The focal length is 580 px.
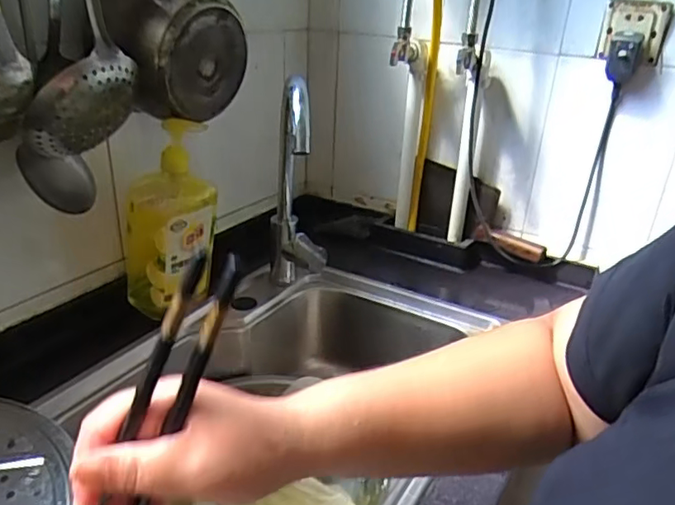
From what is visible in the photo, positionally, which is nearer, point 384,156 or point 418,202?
point 418,202

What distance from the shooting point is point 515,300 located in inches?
39.42

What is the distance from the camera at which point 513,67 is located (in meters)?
0.94

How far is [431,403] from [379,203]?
86.1cm

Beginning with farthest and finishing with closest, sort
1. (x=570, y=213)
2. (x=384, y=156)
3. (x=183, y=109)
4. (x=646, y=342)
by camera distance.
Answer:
(x=384, y=156) > (x=570, y=213) > (x=183, y=109) > (x=646, y=342)

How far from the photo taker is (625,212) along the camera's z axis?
0.93m

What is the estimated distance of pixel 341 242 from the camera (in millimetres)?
1129

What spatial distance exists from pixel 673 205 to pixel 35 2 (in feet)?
2.89

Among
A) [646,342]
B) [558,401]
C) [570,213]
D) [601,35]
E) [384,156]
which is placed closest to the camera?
[646,342]

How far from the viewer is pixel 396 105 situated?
1.10 meters

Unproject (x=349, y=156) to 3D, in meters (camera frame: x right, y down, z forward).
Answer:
(0.025, -0.192, 1.178)

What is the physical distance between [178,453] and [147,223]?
563 mm

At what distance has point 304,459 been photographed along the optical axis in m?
0.29

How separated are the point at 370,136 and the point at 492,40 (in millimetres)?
311

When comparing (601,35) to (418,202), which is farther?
(418,202)

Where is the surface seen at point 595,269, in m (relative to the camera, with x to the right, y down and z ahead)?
(0.439, 0.029, 0.977)

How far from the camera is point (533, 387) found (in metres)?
0.34

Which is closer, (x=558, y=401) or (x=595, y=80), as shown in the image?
(x=558, y=401)

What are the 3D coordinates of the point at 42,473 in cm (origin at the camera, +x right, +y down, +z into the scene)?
(-23.0, 17.3, 45.5)

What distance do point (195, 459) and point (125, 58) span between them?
52.1 cm

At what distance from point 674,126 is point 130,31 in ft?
2.51

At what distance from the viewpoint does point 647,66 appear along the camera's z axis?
2.781ft

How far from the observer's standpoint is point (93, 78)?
2.037ft
